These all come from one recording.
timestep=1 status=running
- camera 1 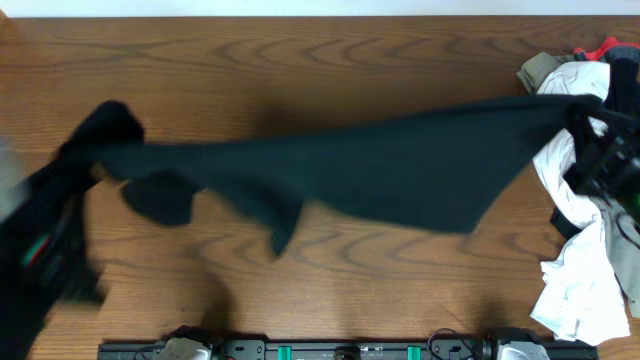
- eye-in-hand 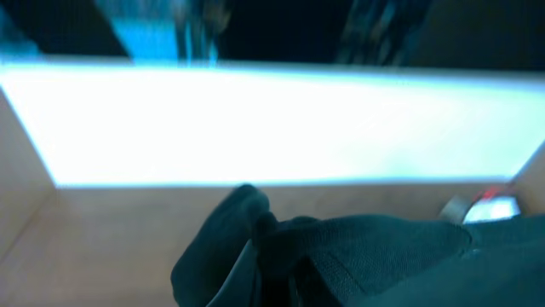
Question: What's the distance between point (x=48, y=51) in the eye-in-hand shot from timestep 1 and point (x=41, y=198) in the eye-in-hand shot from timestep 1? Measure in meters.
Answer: 0.414 m

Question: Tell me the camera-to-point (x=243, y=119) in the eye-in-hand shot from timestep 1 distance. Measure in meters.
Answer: 0.791 m

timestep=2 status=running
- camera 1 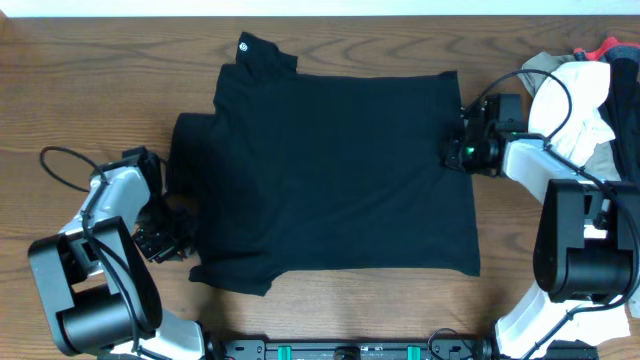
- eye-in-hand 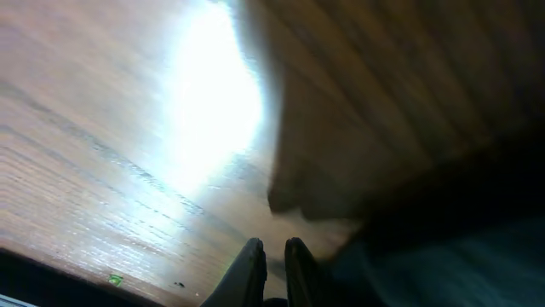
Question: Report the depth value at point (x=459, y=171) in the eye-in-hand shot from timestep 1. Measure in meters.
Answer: 1.016 m

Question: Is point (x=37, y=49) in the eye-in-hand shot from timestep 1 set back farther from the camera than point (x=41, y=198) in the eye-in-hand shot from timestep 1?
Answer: No

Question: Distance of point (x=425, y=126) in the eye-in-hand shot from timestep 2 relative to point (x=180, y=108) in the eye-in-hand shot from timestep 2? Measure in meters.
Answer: 0.067 m

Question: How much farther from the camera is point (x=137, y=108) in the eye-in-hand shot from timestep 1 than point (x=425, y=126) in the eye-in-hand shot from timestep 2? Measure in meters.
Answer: 0.666 m

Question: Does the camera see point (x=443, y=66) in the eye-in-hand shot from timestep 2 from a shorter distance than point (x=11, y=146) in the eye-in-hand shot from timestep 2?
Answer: Yes

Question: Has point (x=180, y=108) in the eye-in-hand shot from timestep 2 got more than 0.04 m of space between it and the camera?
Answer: Yes

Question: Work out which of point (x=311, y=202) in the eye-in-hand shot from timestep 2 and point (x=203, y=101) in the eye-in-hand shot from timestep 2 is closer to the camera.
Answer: Point (x=203, y=101) in the eye-in-hand shot from timestep 2

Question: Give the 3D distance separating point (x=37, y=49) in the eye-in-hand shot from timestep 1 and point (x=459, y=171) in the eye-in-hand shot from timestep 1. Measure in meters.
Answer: 1.349 m

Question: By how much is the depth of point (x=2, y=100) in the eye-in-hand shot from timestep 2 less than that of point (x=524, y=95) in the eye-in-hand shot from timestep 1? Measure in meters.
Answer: 0.752 m

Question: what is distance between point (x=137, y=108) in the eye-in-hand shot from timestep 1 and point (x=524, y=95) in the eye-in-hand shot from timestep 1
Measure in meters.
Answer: 1.140 m

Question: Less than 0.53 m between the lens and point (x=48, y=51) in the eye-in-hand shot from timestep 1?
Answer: No

